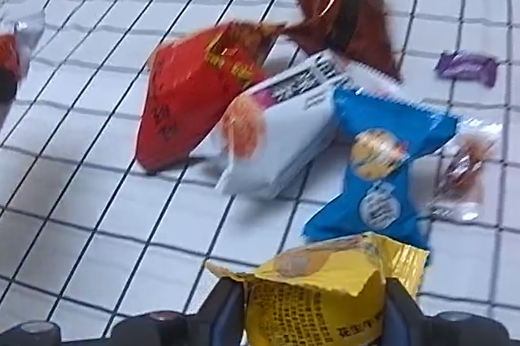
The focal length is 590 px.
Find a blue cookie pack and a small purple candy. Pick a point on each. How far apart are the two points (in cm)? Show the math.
Blue cookie pack: at (391, 134), depth ≈ 28.3 cm
Small purple candy: at (473, 67), depth ≈ 37.0 cm
Difference in the image plane ≈ 8.2 cm
Depth difference = 37.0 - 28.3 = 8.7 cm
Total distance = sqrt(difference in the image plane^2 + depth difference^2) = sqrt(8.2^2 + 8.7^2) = 12.0 cm
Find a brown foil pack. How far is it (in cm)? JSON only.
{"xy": [343, 6], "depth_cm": 36.5}
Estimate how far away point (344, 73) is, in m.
0.32
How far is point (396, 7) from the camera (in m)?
0.44
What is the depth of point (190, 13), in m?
0.46
